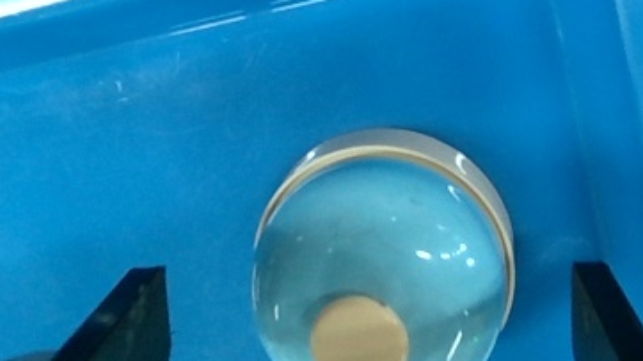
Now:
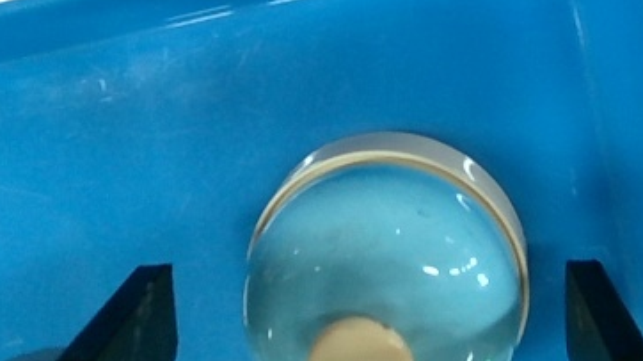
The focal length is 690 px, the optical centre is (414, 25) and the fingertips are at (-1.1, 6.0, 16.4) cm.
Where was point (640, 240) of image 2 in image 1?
[616, 227]
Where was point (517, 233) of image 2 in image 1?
[504, 221]
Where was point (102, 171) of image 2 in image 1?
[118, 167]
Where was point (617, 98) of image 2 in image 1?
[594, 96]
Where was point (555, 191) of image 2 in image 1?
[538, 181]
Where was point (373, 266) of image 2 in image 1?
[371, 250]
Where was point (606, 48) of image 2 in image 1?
[582, 51]
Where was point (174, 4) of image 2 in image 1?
[181, 13]
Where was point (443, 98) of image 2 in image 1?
[435, 97]
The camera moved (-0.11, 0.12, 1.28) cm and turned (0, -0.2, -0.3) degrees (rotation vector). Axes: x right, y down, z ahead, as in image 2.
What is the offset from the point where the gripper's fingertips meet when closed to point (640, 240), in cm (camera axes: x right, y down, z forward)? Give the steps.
In image 1: (616, 227)
Lens distortion: small
With the camera's turn undone = (616, 227) rotated by (0, 0.2, 0.3) degrees = (618, 228)
Parallax in x = 618 − 640 = -22 px
Pixels from centre = 618 − 414 = 204 px
Depth = (focal length × move right − pixels from centre × move ahead) ÷ parallax = (690 × (-0.11) − 204 × 1.28) ÷ (-22) = (-75.9 − 261.12) ÷ (-22) = -337.02 ÷ (-22) = 15.3 cm
Right of the camera = (x − centre x) × depth ÷ focal length = (640 − 414) × 15.3 ÷ 690 = 5.0 cm
Down from the camera = (y − centre y) × depth ÷ focal length = (240 − 25) × 15.3 ÷ 690 = 4.8 cm
From the fingertips = (right, down, depth) − fingertips = (5.0, 4.8, 15.3) − (-1.1, 6.0, 16.4) = (6.1, -1.2, -1.1) cm
Would the fingertips close on that exact spot? no
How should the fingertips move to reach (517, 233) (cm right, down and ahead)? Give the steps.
In image 1: (504, 221)
Lens distortion: small
With the camera's turn undone = (504, 221) rotated by (0, 0.2, 0.3) degrees = (505, 222)
Parallax in x = 505 − 517 = -12 px
Pixels from centre = 505 − 414 = 91 px
Depth = (focal length × move right − pixels from centre × move ahead) ÷ parallax = (690 × (-0.11) − 91 × 1.28) ÷ (-12) = (-75.9 − 116.48) ÷ (-12) = -192.38 ÷ (-12) = 16.0 cm
Right of the camera = (x − centre x) × depth ÷ focal length = (517 − 414) × 16.0 ÷ 690 = 2.4 cm
Down from the camera = (y − centre y) × depth ÷ focal length = (233 − 25) × 16.0 ÷ 690 = 4.8 cm
From the fingertips = (right, down, depth) − fingertips = (2.4, 4.8, 16.0) − (-1.1, 6.0, 16.4) = (3.5, -1.2, -0.4) cm
Would the fingertips close on that exact spot? maybe
